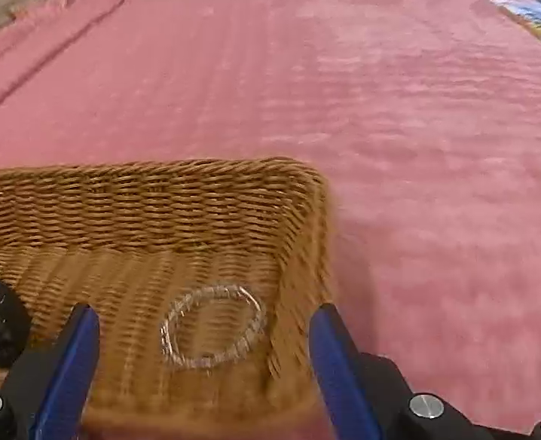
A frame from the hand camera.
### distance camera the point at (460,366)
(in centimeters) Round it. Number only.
24

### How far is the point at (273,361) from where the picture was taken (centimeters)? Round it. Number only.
23

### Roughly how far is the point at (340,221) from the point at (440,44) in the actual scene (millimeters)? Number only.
465

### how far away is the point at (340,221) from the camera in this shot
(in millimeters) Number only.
341

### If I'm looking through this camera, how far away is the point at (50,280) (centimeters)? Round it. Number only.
29

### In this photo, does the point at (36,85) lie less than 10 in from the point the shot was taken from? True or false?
false

